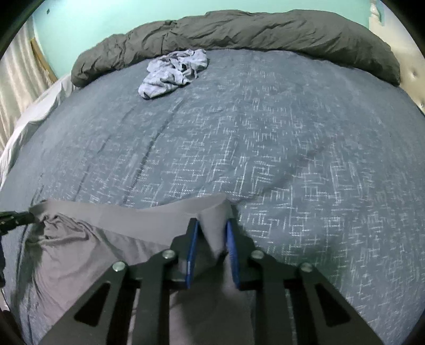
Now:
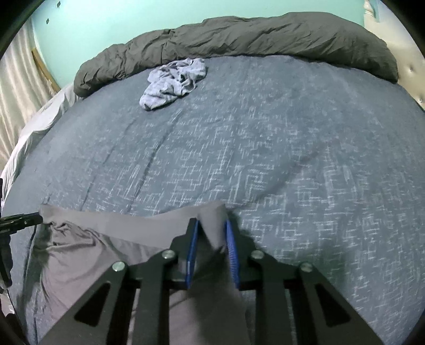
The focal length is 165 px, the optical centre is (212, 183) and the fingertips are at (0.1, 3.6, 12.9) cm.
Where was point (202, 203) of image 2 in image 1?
[205, 195]
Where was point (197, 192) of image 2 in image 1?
[200, 183]
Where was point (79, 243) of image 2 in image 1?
[71, 236]
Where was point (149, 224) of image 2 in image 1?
[147, 218]
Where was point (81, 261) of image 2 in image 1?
[74, 256]
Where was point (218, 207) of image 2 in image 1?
[220, 204]
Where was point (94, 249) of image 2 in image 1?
[87, 243]
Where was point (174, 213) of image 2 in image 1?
[174, 206]
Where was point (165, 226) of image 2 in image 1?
[164, 220]
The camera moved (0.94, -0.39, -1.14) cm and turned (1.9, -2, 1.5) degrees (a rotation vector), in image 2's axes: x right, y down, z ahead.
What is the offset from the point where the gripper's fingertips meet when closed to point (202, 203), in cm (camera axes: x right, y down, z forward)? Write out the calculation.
Match in image 1: (205, 195)
Lens distortion: small
Corrected for the turn = (205, 195) rotated by (-1.9, 2, -1.5) degrees = (211, 201)
Disparity in x = 211 - 202 = 9 px, too small to triangulate
Depth by eye ~ 16.7 cm
Right of the camera = (x - centre x) * depth / focal length = (202 - 212) * 16.7 / 165 = -1.0 cm
Down from the camera = (y - centre y) * depth / focal length = (203 - 183) * 16.7 / 165 = 2.0 cm
From the fingertips = (right, down, depth) - fingertips = (-1.0, 2.0, 16.7) - (0.1, 3.6, 12.9) = (-1.1, -1.6, 3.8) cm
Between the fingers? no
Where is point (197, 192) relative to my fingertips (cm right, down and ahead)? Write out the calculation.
Match in image 1: (200, 183)
Lens distortion: small
Corrected for the turn = (200, 183) rotated by (-1.9, 2, -1.5) degrees = (206, 189)
Disparity in x = 206 - 197 = 9 px, too small to triangulate
Depth by eye ~ 17.9 cm
Right of the camera = (x - centre x) * depth / focal length = (197 - 212) * 17.9 / 165 = -1.6 cm
Down from the camera = (y - centre y) * depth / focal length = (192 - 183) * 17.9 / 165 = 1.0 cm
From the fingertips = (right, down, depth) - fingertips = (-1.6, 1.0, 17.9) - (0.1, 3.6, 12.9) = (-1.7, -2.6, 5.0) cm
Between the fingers? no
